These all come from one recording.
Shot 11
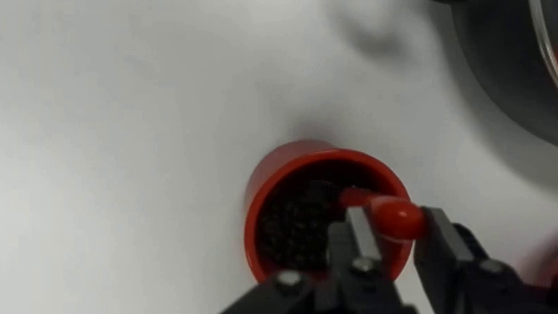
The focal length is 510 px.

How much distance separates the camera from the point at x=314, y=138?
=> 345 mm.
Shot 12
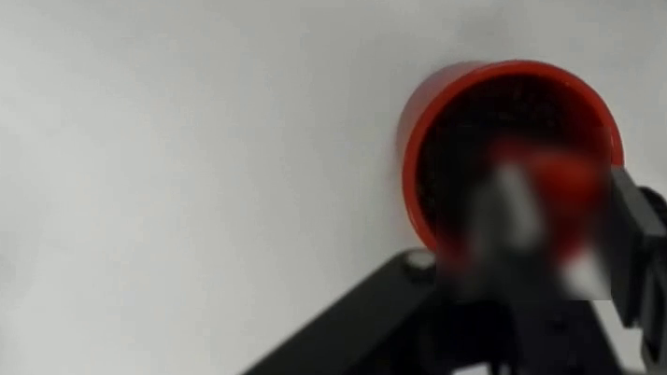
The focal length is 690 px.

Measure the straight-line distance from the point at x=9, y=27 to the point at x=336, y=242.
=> 185 mm.
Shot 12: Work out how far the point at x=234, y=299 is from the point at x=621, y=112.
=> 228 mm.
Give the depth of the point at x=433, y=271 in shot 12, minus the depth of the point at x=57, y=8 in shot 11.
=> -193 mm.
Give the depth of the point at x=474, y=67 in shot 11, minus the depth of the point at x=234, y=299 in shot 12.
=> -51 mm.
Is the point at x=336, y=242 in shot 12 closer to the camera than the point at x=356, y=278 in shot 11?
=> No.
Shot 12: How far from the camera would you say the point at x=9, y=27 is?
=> 336 mm.
